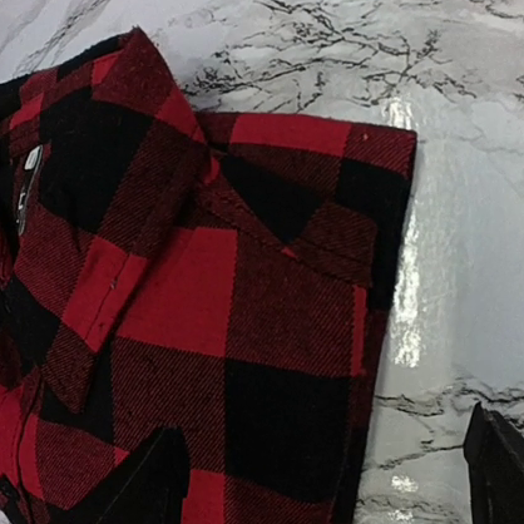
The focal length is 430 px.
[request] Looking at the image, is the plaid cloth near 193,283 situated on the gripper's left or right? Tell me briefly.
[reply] Left, I think.
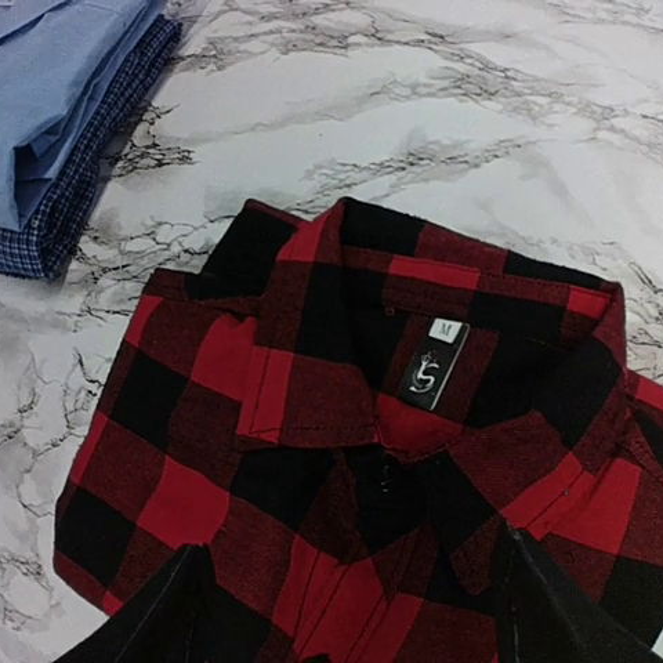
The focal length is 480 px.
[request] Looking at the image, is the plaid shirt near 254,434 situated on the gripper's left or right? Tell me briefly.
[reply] Left, I think.
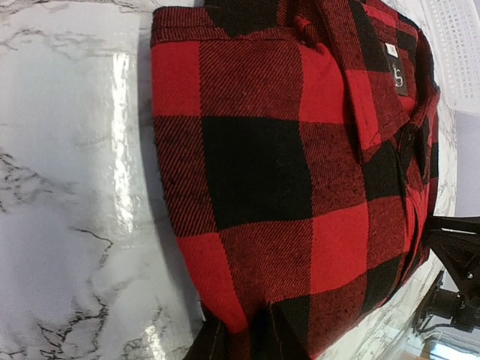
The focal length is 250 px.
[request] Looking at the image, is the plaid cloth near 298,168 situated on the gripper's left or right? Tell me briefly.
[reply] Right, I think.
